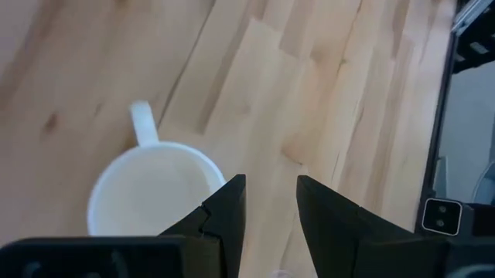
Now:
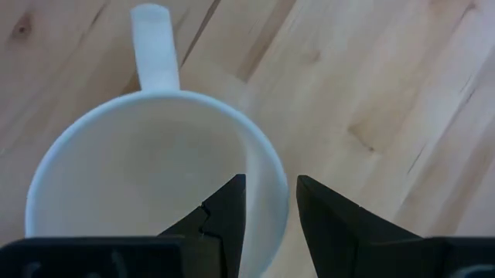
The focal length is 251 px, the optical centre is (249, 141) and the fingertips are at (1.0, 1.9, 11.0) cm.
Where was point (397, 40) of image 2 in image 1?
[299, 87]
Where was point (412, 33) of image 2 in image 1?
[309, 81]
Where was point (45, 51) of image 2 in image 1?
[64, 135]
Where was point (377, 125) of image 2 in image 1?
[302, 145]
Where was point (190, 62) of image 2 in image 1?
[164, 123]
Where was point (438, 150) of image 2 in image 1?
[350, 156]
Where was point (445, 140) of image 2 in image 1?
[353, 147]
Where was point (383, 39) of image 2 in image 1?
[290, 88]
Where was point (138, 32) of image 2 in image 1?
[135, 116]
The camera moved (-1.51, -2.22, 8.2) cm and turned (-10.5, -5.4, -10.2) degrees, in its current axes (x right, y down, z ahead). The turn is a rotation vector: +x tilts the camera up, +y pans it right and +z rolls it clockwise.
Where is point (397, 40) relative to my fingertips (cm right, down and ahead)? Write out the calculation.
Match in image 1: (299, 87)
Lens distortion: small
Without the rotation = (299, 87) rotated by (10.5, 5.4, 10.2) degrees = (342, 47)
Shift in x = 342 − 397 = -55 px
Pixels from centre = 342 − 249 = 93 px
Depth = (focal length × move right − pixels from centre × move ahead) ÷ shift = (251 × (-1.51) − 93 × 8.2) ÷ (-55) = (-379.01 − 762.6) ÷ (-55) = -1141.61 ÷ (-55) = 20.8 cm
Right of the camera ≈ 12.4 cm
Down from the camera ≈ -8.5 cm
From the fingertips = (right, down, depth) − fingertips = (12.4, -8.5, 20.8) − (1.0, 1.9, 11.0) = (11.4, -10.4, 9.8) cm
Between the fingers? no
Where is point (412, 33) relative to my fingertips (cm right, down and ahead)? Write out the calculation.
Match in image 1: (309, 81)
Lens distortion: small
Without the rotation = (309, 81) rotated by (10.5, 5.4, 10.2) degrees = (354, 42)
Shift in x = 354 − 412 = -58 px
Pixels from centre = 354 − 249 = 105 px
Depth = (focal length × move right − pixels from centre × move ahead) ÷ shift = (251 × (-1.51) − 105 × 8.2) ÷ (-58) = (-379.01 − 861) ÷ (-58) = -1240.01 ÷ (-58) = 21.4 cm
Right of the camera ≈ 14.1 cm
Down from the camera ≈ -9.4 cm
From the fingertips = (right, down, depth) − fingertips = (14.1, -9.4, 21.4) − (1.0, 1.9, 11.0) = (13.1, -11.3, 10.4) cm
Between the fingers? no
